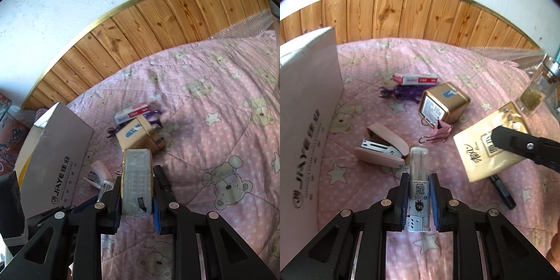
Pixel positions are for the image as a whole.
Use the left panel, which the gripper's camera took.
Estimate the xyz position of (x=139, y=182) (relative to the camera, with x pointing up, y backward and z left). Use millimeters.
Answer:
(-31, -93, 0)

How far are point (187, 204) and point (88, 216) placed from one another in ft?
0.402

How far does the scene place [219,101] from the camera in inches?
7.49

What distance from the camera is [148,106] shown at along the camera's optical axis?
0.782 feet

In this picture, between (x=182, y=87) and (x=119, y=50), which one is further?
(x=119, y=50)

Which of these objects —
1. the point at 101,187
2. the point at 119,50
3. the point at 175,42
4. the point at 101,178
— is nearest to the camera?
the point at 101,187

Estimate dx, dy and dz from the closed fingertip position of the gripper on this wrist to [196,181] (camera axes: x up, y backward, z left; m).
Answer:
(-0.009, -0.024, -0.074)

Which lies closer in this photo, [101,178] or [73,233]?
[73,233]

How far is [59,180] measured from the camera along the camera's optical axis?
22.4 centimetres

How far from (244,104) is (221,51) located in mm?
217

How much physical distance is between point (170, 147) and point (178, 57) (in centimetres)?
29.6

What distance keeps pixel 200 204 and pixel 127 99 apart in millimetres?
283

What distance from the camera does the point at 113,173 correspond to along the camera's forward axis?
0.226 m

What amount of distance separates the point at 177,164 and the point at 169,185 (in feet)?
0.108

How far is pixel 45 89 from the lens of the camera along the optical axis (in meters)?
0.551

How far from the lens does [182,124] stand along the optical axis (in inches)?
8.16

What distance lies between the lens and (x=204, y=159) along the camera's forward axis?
0.525 feet

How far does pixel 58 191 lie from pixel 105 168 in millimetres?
118

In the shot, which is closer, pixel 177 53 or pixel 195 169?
pixel 195 169

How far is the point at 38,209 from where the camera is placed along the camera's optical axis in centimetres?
16.6

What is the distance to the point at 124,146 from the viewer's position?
0.182 metres

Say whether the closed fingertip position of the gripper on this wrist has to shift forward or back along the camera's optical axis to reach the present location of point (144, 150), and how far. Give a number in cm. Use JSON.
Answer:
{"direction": "back", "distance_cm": 2.0}

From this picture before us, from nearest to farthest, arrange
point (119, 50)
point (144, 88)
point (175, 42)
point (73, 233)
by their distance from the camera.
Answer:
1. point (73, 233)
2. point (144, 88)
3. point (175, 42)
4. point (119, 50)

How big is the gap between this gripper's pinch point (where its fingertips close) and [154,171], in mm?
57

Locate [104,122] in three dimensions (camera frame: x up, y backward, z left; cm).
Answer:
(4.4, -32.6, 8.9)

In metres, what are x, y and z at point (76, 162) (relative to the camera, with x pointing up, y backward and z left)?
(-0.050, -0.271, 0.144)

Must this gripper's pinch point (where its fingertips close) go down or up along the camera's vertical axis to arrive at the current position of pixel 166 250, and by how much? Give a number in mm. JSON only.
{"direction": "down", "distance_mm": 93}
